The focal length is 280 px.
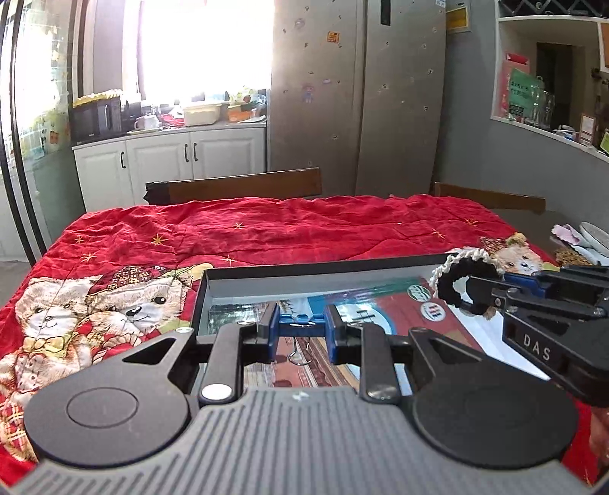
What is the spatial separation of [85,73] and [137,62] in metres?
0.441

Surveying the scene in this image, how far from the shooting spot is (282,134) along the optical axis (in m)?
1.275

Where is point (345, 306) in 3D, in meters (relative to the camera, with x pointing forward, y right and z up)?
(0.299, 0.048, -0.070)

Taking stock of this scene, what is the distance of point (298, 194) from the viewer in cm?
72.6

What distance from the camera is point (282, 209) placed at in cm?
50.6

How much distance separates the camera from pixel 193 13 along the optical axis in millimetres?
1483

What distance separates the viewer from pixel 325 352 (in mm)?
246

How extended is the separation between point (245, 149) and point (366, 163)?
723mm

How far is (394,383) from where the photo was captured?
0.062m

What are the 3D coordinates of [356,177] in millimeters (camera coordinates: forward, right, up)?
(1430, 288, 334)

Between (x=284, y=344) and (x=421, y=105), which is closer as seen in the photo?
(x=284, y=344)

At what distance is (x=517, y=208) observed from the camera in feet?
2.438

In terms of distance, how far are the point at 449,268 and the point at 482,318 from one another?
143 mm

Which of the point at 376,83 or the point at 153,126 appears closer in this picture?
the point at 376,83

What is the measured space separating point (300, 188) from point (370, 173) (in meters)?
0.814

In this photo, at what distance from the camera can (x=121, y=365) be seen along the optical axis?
6.3 cm

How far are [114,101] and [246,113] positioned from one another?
2.894 feet

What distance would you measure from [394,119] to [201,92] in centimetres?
135.1

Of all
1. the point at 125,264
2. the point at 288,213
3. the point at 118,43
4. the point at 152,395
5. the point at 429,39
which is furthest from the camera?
the point at 118,43

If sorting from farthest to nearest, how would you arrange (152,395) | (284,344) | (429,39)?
(429,39) → (284,344) → (152,395)

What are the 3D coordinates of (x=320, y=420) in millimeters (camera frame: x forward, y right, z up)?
(50, 4, -37)

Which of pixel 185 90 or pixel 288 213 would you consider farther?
pixel 185 90

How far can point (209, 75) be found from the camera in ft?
5.716
